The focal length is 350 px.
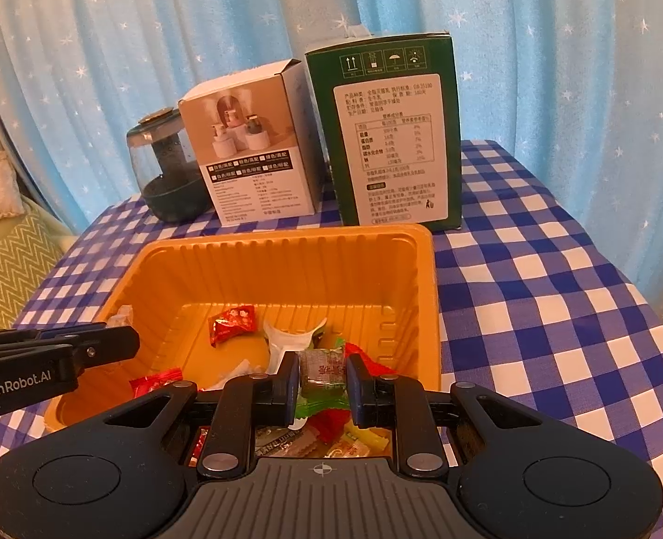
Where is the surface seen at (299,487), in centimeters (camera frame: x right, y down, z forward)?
(-0.5, 3.6, 5.0)

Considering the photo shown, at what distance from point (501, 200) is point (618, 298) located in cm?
19.0

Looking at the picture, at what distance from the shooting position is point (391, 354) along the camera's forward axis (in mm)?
255

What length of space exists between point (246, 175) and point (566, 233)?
1.244 feet

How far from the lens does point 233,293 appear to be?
0.320 metres

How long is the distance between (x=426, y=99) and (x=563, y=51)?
419 millimetres

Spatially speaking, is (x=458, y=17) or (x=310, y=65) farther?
(x=458, y=17)

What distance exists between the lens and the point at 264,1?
1.769 feet

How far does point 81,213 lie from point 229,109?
109.9 centimetres

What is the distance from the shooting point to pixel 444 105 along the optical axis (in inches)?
10.75

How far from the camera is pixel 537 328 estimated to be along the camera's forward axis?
0.801 feet

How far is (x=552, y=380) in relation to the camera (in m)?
0.209

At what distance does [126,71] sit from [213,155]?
554 mm

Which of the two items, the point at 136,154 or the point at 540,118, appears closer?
the point at 136,154

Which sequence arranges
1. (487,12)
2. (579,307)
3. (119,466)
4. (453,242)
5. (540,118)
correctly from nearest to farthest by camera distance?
1. (119,466)
2. (579,307)
3. (453,242)
4. (487,12)
5. (540,118)

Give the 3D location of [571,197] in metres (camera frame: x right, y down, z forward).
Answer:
(0.495, -0.150, 0.581)

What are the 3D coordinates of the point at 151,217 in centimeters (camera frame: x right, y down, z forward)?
(-30.6, -8.9, 53.4)

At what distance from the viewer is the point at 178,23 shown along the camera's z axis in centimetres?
53.6

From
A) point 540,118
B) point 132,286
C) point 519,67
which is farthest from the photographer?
point 540,118

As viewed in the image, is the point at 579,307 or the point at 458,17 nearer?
the point at 579,307

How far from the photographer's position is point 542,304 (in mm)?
258

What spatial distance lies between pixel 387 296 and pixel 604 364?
19.4 cm

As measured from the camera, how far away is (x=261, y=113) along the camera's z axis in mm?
356
